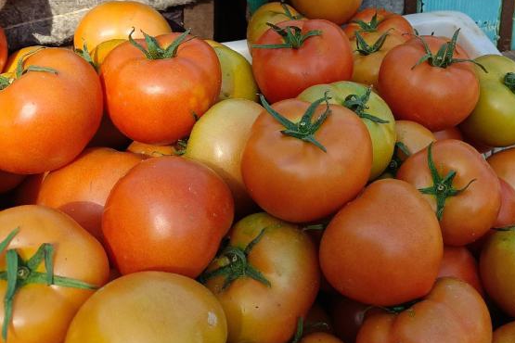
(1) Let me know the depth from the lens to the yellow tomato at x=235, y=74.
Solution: roughly 655 millimeters
